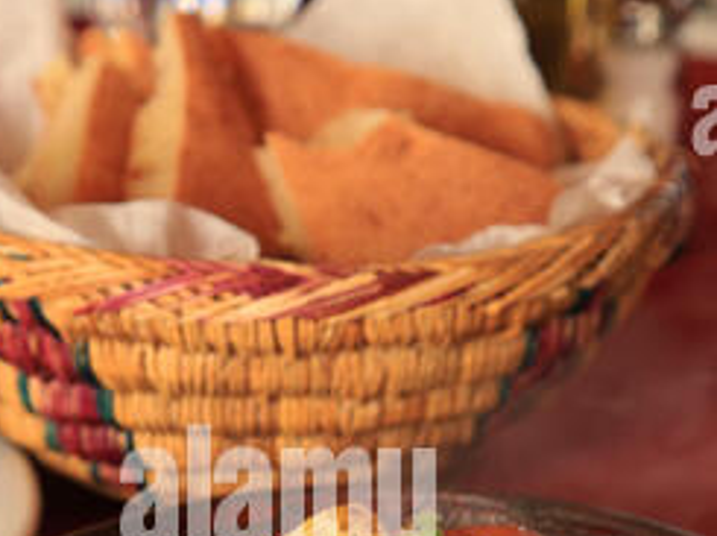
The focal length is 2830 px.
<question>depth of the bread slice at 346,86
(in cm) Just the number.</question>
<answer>93.0</answer>
